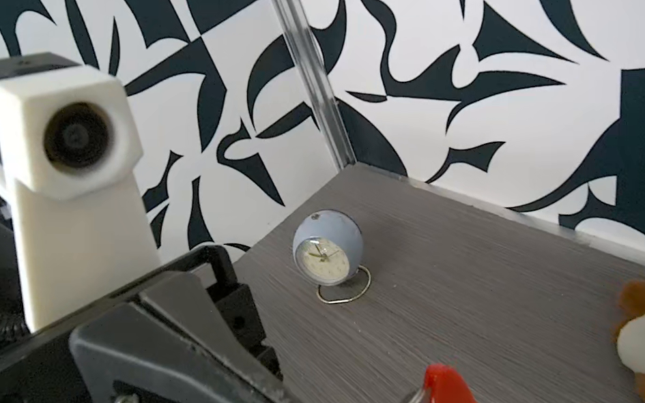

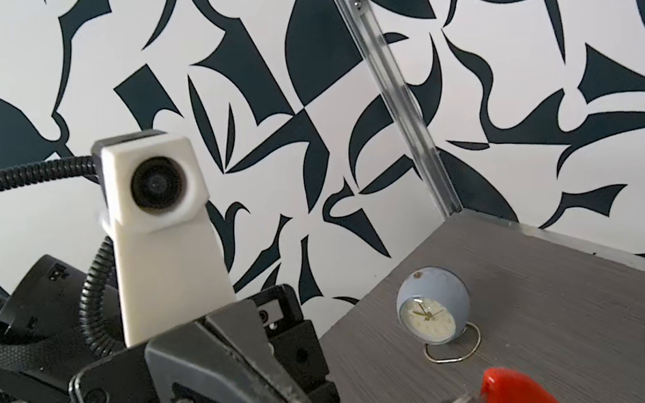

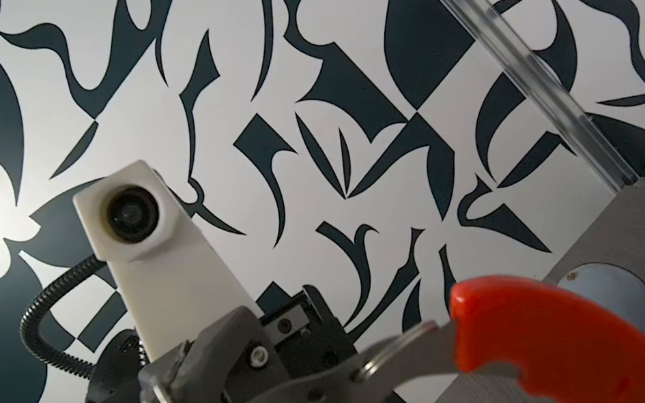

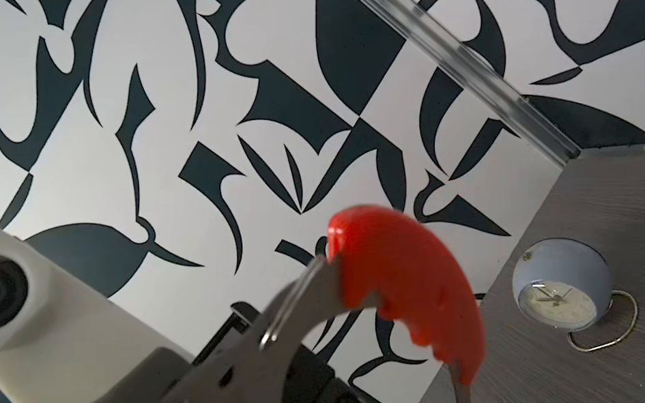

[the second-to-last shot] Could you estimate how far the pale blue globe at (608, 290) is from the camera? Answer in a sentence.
The camera is 43.0 centimeters from the pale blue globe at (608, 290).
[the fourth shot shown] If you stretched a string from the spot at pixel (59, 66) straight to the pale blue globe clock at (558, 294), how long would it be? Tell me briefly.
Just about 67.1 centimeters.
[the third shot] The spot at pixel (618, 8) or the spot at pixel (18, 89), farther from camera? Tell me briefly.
It's the spot at pixel (18, 89).
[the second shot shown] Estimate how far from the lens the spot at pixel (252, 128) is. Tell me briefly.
Somewhere near 72.7 centimeters.
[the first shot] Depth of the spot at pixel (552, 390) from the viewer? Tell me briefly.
That's 40.0 centimeters.
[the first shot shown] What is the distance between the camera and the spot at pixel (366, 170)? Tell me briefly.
80.7 centimeters or so.
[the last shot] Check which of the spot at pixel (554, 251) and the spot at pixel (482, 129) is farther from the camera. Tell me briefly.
The spot at pixel (482, 129) is farther.
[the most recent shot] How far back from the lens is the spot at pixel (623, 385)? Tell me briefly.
Maybe 40.1 centimeters.
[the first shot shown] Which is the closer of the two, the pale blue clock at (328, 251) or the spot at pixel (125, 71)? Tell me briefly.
The pale blue clock at (328, 251) is nearer the lens.
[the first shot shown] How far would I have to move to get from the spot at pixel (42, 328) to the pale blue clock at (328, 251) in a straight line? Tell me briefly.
~41.3 centimeters
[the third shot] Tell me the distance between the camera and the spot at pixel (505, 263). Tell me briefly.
Its depth is about 73.4 centimeters.
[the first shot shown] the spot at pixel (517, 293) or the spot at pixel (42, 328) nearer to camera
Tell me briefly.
The spot at pixel (42, 328) sits closer.
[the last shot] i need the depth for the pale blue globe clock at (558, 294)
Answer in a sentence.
The camera is 43.7 centimeters from the pale blue globe clock at (558, 294).
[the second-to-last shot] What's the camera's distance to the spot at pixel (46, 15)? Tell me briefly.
That's 65.7 centimeters.
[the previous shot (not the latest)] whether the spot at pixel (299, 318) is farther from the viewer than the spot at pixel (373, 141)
No
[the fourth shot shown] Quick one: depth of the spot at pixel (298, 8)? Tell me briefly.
I'd say 68.3 centimeters.
